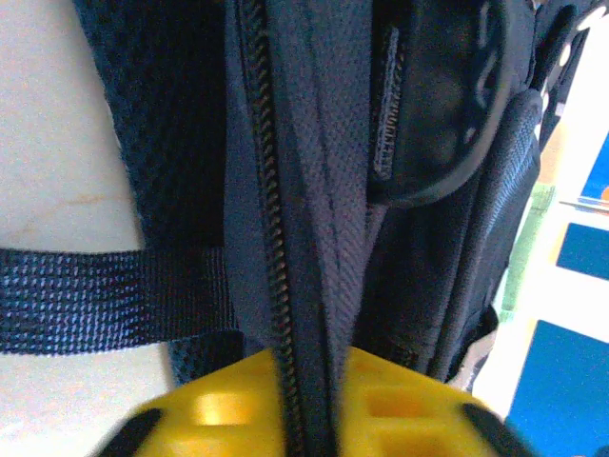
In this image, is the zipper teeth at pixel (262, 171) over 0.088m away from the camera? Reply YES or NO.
NO
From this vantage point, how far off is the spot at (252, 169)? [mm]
Close to 70mm.
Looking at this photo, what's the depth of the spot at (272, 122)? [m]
Around 0.066m.
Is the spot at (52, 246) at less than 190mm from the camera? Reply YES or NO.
YES
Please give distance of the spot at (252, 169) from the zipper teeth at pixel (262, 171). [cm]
I'd say 0.3cm.
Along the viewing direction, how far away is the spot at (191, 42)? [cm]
Roughly 8.6cm from the viewpoint.
